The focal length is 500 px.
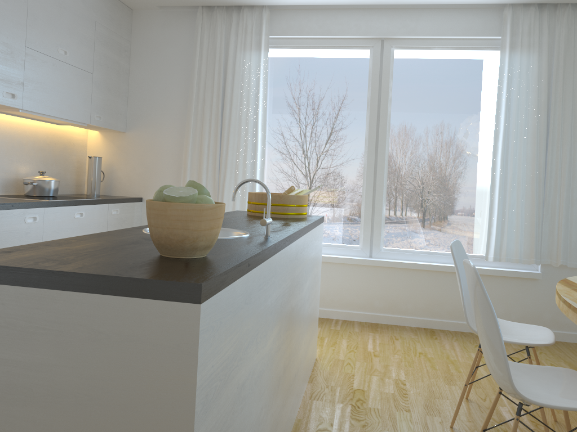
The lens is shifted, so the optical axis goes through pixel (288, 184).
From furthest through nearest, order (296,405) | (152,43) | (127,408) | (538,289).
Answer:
(152,43), (538,289), (296,405), (127,408)

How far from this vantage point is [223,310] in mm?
1122

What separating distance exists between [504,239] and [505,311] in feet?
1.99

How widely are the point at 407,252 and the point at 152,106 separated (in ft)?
8.74

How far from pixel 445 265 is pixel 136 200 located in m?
2.76

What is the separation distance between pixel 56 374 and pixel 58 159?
369 centimetres

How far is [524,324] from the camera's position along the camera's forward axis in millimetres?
2648

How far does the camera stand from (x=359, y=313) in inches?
169

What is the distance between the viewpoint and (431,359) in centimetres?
342

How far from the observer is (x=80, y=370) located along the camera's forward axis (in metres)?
1.01

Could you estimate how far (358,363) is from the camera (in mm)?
3274

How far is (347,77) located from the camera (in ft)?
14.5

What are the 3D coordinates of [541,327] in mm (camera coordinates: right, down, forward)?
(1314, 745, 2592)

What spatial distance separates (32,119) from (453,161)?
3406mm

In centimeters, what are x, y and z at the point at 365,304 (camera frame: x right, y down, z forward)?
(66, 103, 429)

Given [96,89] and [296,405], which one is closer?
[296,405]

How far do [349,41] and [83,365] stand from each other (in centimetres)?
388

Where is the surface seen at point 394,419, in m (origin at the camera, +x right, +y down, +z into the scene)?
(0.53, 1.18, 2.50)

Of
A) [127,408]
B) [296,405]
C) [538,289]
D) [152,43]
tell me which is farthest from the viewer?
[152,43]

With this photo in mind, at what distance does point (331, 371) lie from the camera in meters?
3.10

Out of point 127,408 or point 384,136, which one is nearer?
point 127,408

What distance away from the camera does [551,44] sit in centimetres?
403

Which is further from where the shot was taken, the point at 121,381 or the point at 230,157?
the point at 230,157
